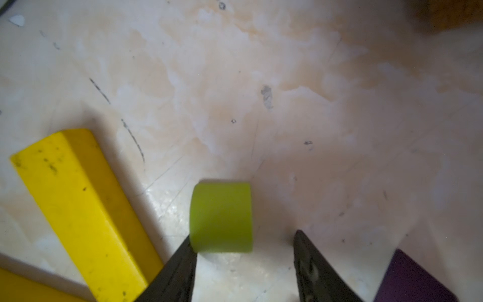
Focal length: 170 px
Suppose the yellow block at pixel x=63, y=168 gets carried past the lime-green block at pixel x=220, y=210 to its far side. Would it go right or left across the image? Right.
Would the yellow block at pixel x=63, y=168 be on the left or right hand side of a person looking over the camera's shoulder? Left.
